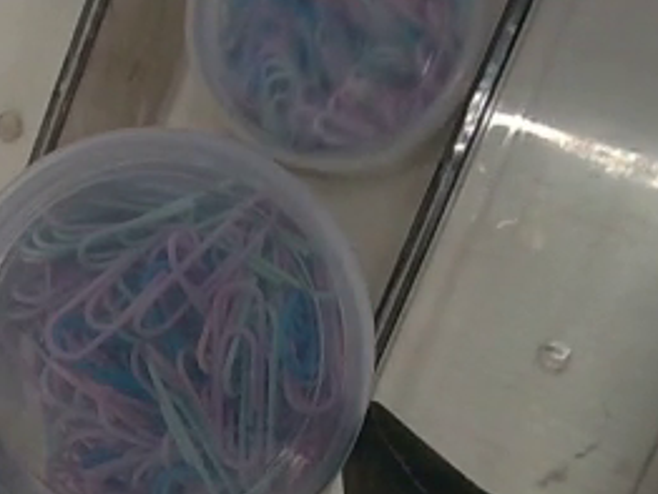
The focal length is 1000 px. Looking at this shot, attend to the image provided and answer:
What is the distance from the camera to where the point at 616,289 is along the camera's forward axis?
0.800 feet

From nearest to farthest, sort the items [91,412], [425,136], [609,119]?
[91,412] → [425,136] → [609,119]

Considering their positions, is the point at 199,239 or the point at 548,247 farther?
the point at 548,247

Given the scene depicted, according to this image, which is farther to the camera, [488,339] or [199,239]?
[488,339]

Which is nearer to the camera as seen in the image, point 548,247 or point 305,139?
point 305,139

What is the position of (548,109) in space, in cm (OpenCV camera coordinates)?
(5.1, -3.2, 24.5)

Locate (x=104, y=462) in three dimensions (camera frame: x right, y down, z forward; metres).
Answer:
(-0.032, 0.031, 0.139)

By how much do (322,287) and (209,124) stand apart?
12.4 centimetres

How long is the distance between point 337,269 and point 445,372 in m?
0.119

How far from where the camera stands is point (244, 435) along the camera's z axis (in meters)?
0.141

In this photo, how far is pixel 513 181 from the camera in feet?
0.808

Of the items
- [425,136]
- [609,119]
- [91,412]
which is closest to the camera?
[91,412]

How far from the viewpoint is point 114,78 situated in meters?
0.220

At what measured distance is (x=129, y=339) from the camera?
139mm

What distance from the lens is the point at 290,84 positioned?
0.204 metres

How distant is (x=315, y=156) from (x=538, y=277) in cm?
7.3

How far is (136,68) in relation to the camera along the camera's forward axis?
231 mm

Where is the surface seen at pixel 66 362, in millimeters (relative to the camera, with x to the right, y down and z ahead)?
(-38, 17, 138)

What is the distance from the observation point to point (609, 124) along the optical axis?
24.3 cm

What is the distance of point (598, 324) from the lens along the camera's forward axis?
24.5cm

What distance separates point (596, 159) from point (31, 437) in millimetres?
156

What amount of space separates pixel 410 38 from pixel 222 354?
0.087 metres

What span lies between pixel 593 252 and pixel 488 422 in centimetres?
4.8
